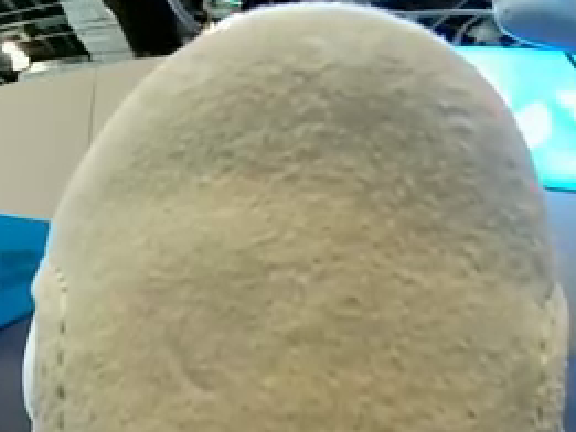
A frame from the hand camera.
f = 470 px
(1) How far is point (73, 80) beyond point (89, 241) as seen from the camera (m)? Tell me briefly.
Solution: By about 2.296 m.
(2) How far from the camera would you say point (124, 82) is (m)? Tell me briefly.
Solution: That's 2.368 m.
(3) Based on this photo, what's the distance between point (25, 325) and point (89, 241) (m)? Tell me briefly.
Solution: Estimated: 0.551 m.
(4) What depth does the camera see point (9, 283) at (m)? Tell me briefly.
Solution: The camera is 0.515 m from point (9, 283).
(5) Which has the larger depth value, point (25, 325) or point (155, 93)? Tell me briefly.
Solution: Looks like point (25, 325).
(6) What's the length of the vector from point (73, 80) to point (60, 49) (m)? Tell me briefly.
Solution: Straight line: 4.270 m.
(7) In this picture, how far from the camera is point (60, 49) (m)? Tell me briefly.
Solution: That's 5.768 m.
